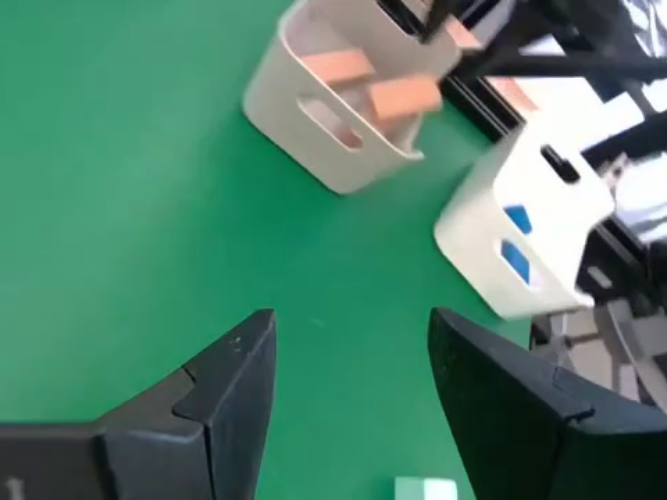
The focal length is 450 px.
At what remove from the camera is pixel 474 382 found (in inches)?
3.26

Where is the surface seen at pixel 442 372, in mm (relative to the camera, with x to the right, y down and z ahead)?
(23, 26, 97)

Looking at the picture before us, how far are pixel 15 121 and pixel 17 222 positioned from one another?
65 mm

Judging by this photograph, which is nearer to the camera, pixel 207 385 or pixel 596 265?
pixel 207 385

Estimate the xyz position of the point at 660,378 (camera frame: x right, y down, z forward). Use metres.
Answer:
(0.921, 0.363, 1.302)

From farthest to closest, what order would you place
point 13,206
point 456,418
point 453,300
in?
point 453,300, point 13,206, point 456,418

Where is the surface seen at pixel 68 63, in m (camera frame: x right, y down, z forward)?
(-0.175, -0.123, 0.287)

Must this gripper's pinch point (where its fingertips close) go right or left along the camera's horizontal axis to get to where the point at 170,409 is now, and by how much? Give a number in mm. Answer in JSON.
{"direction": "left", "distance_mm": 26}

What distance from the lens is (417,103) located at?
41.5cm

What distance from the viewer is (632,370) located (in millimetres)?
1304

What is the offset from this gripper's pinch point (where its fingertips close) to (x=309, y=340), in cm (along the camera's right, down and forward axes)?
(-2.2, 4.5, 21.3)

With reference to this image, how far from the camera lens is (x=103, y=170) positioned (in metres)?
0.277

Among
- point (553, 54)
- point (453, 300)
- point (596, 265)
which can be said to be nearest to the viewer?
point (453, 300)

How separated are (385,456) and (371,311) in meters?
0.107

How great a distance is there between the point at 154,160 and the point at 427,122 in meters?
0.314

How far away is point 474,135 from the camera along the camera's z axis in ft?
1.811

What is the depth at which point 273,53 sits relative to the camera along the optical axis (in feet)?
1.028

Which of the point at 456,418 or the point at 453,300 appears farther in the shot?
the point at 453,300

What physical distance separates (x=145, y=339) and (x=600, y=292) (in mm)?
679

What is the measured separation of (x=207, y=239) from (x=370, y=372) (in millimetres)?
157

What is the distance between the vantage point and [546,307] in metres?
0.423

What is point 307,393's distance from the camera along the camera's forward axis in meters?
0.307

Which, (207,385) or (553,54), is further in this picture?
(553,54)

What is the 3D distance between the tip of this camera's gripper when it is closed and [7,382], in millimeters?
201

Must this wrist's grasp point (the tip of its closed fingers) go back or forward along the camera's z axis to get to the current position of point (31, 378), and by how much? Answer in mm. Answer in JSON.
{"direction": "forward", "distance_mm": 109}

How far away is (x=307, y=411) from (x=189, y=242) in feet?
0.455

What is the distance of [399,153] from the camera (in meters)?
0.328
